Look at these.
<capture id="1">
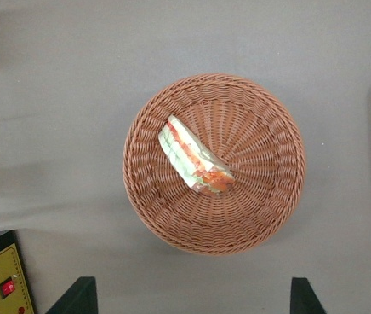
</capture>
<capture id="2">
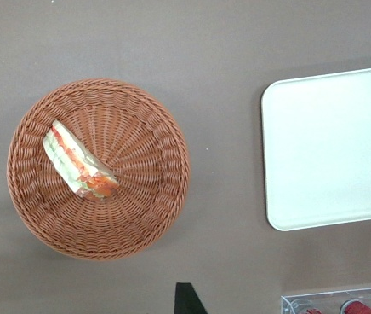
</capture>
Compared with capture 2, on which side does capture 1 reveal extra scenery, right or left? Left
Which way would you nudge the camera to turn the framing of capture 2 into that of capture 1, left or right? Left
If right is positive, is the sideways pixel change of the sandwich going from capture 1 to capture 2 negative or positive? Negative
